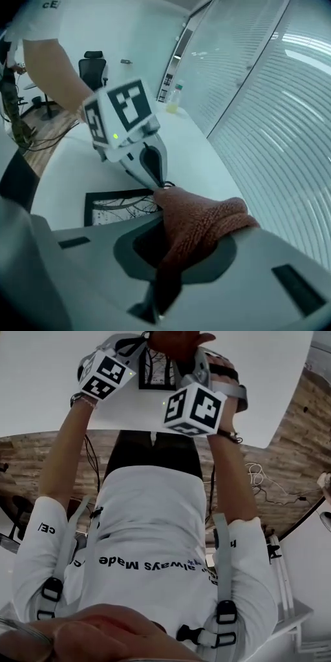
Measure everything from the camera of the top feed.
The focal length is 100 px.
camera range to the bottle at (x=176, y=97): 50 centimetres.
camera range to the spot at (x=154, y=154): 19 centimetres.
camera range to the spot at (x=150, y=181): 18 centimetres.
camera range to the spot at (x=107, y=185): 21 centimetres.
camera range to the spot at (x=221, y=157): 44 centimetres.
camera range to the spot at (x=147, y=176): 17 centimetres.
